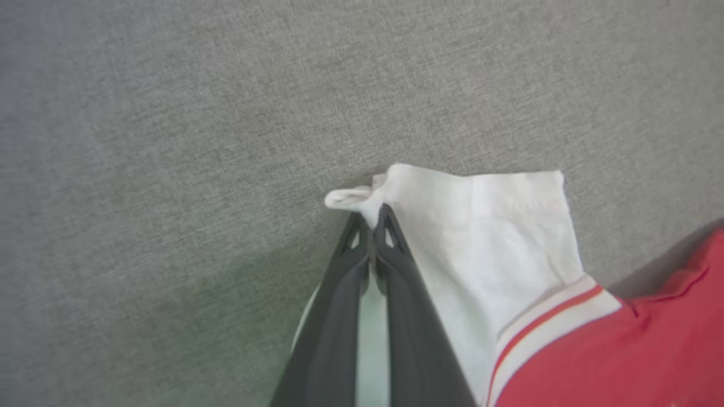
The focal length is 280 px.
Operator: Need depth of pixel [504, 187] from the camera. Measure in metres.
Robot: 0.116
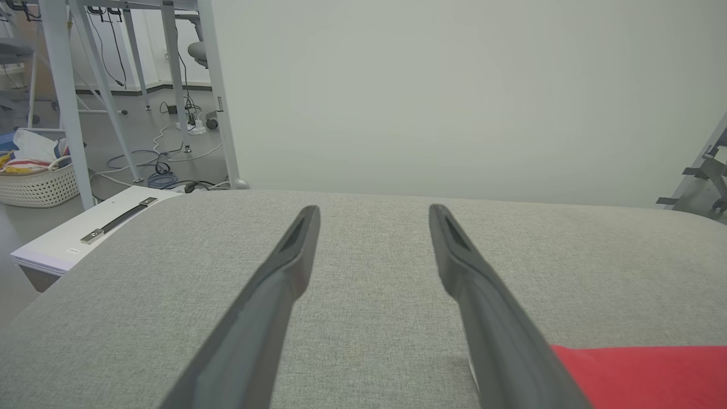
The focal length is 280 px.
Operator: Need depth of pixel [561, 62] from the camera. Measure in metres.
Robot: 0.562
